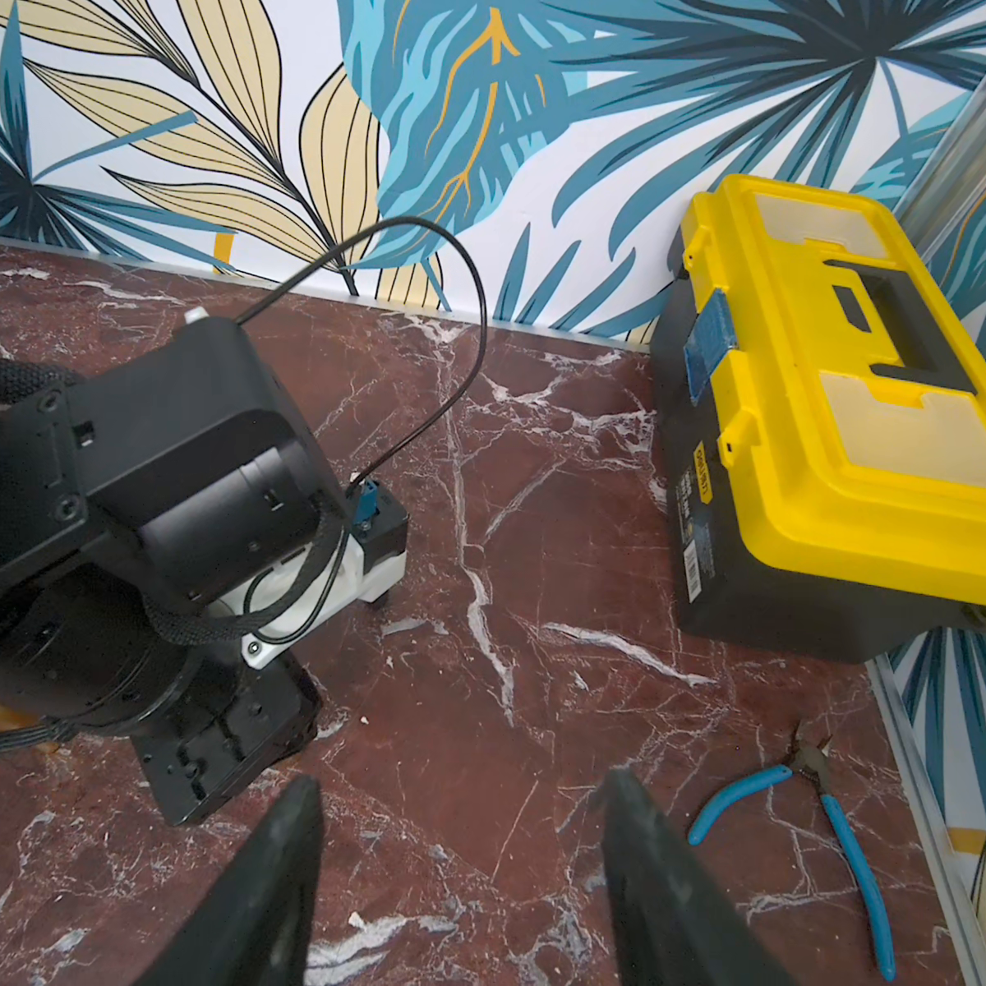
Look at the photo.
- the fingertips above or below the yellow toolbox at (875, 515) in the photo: below
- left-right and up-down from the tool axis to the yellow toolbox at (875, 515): 22cm to the right, 5cm down
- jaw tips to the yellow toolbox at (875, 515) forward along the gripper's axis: 19cm
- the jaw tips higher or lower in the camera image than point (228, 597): lower
